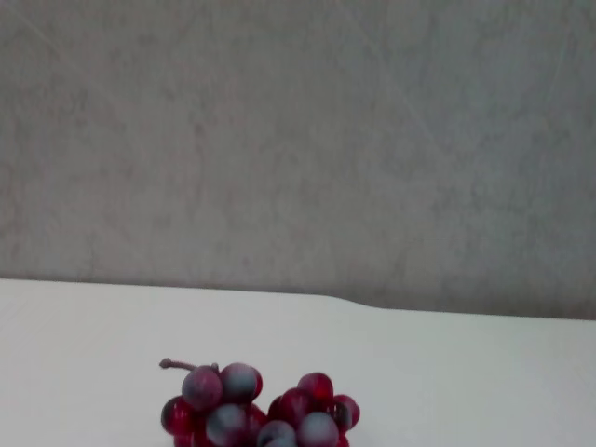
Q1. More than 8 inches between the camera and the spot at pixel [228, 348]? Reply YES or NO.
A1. YES

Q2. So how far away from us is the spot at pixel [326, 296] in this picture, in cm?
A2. 54.6 centimetres

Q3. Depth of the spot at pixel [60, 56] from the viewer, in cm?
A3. 46.8 centimetres

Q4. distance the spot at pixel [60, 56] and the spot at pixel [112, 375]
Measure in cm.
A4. 26.6 centimetres

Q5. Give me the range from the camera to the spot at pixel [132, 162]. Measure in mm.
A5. 496 millimetres

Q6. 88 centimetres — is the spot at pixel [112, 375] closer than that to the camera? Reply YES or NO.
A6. YES

